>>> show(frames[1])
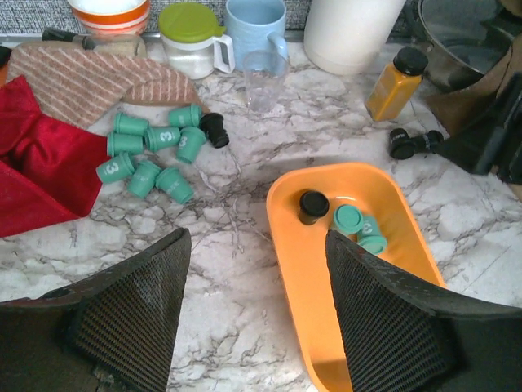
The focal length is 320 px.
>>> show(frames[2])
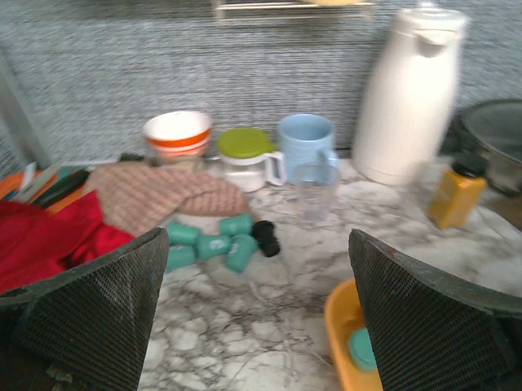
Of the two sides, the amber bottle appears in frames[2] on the right.
